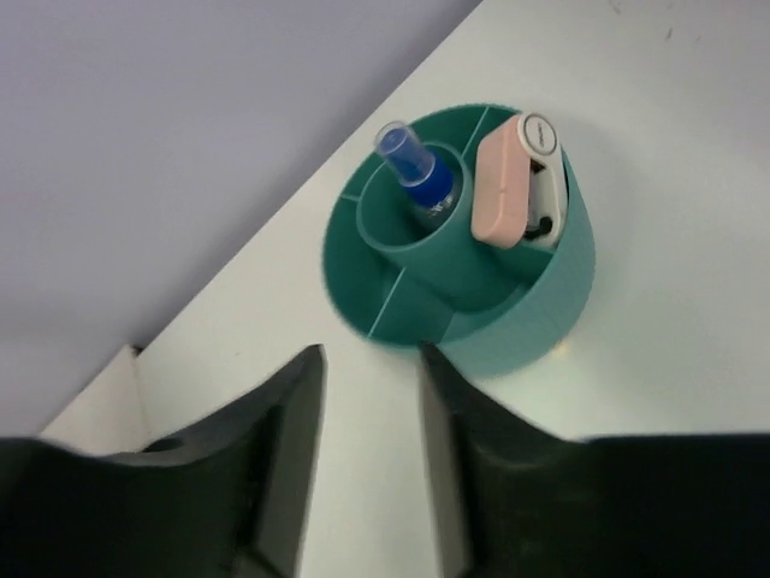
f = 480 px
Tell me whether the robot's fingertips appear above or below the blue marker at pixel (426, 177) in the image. Below.
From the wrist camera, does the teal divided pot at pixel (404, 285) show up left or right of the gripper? Right.
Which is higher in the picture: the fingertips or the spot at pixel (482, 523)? The fingertips.
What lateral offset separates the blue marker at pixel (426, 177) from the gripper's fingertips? Right by 0.9in.
